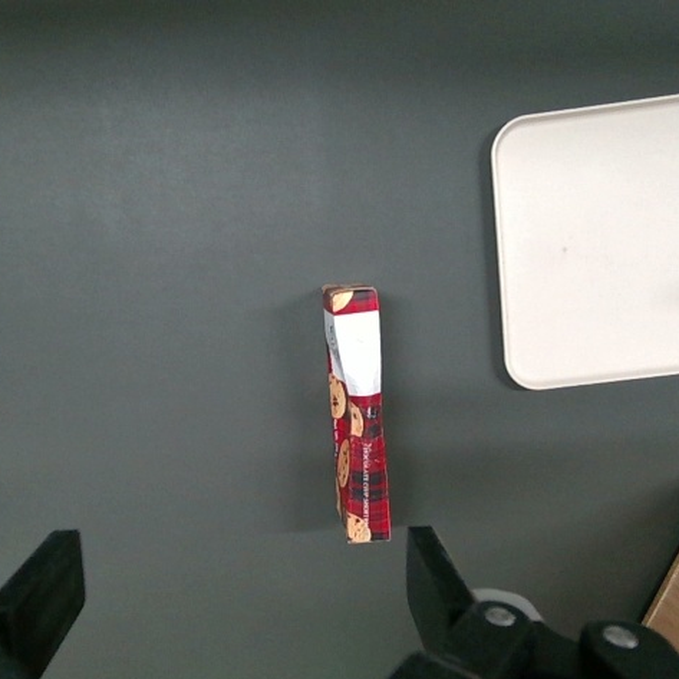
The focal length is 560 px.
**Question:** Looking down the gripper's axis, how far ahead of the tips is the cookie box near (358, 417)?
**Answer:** Around 12.8 in to go.

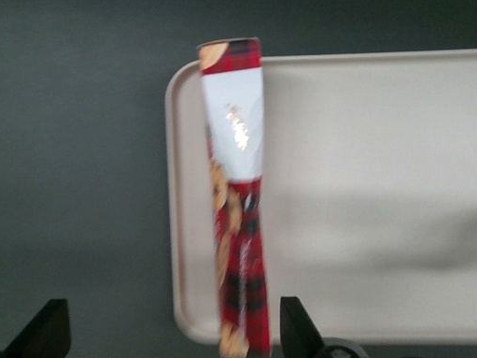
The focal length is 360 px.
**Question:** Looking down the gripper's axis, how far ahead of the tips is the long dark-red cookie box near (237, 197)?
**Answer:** Around 3.7 in to go.

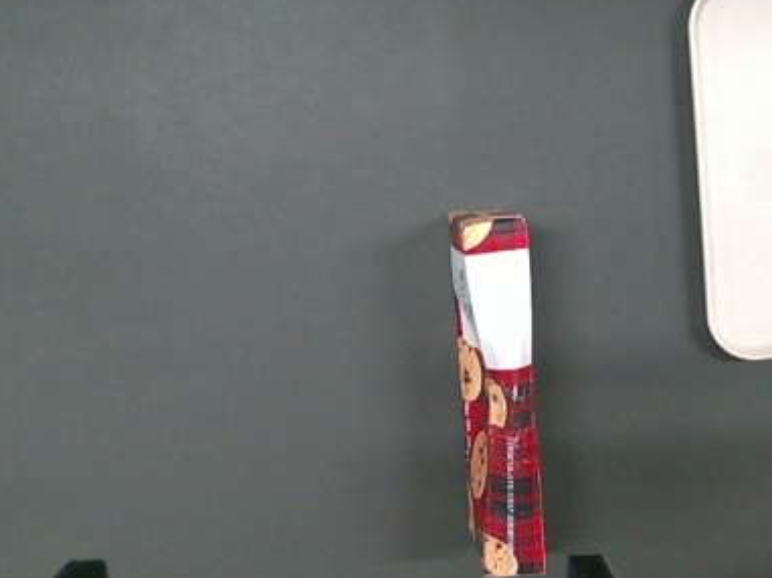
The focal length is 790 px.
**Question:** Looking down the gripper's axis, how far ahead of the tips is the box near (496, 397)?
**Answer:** Around 12.7 in to go.

